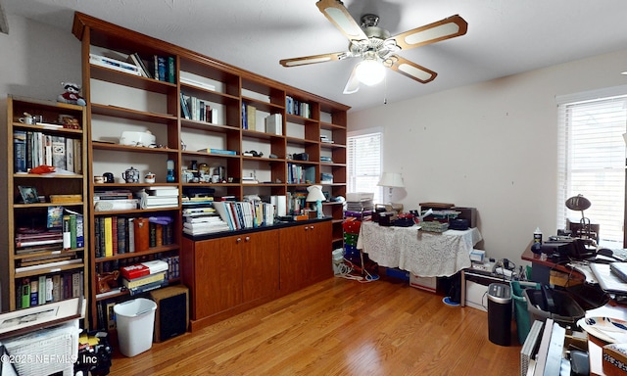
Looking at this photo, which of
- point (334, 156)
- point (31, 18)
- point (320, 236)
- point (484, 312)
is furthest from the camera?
point (334, 156)

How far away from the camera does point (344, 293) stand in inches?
117

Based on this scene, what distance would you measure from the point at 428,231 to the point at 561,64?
212cm

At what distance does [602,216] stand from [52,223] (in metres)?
4.58

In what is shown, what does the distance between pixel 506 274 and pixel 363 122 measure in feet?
9.11

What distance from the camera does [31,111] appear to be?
1888 mm

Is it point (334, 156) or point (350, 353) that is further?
point (334, 156)

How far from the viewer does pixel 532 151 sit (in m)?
2.81

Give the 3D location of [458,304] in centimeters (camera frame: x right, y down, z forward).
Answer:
(150, 120, 270)

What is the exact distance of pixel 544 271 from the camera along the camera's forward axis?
80.4 inches

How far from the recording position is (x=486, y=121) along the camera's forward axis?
10.2ft

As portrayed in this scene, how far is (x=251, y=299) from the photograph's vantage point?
8.57 ft

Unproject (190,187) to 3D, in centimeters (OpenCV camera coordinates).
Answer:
(-123, 0, 262)

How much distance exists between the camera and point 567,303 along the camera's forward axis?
1.83m

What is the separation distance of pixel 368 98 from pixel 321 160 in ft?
3.56

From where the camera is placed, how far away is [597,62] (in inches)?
96.6

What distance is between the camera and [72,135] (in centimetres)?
198

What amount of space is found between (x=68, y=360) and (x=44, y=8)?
221cm

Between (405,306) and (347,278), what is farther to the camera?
(347,278)

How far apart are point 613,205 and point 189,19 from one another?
396 cm

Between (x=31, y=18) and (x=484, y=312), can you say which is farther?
(x=484, y=312)

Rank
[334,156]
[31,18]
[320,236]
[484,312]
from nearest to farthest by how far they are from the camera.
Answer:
[31,18]
[484,312]
[320,236]
[334,156]

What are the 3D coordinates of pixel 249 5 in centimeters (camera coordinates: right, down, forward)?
(-42, -120, 173)
